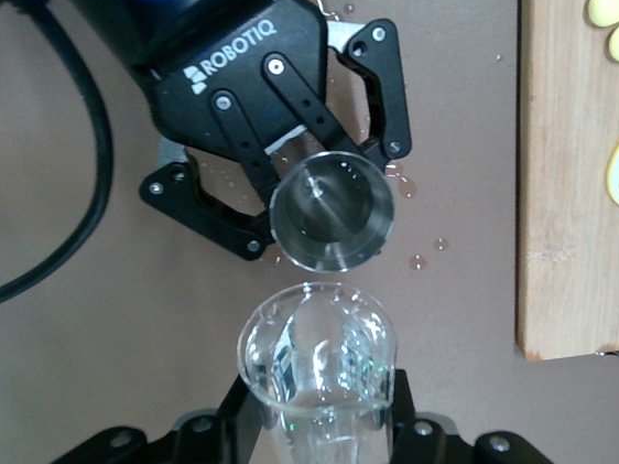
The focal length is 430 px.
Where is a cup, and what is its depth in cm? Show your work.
Position in the image: (315, 356)
Edges: (263, 411), (395, 350)
Size in the image = √((395 − 263)² + (411 − 350)²) = 145 px
Real size ≈ 4.7 cm
Distance = focal length × real size / size in the image = 430 × 4.7 / 145 = 13.9 cm
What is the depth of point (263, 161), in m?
0.157
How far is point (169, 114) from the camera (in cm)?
14.5
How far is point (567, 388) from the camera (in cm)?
36.9
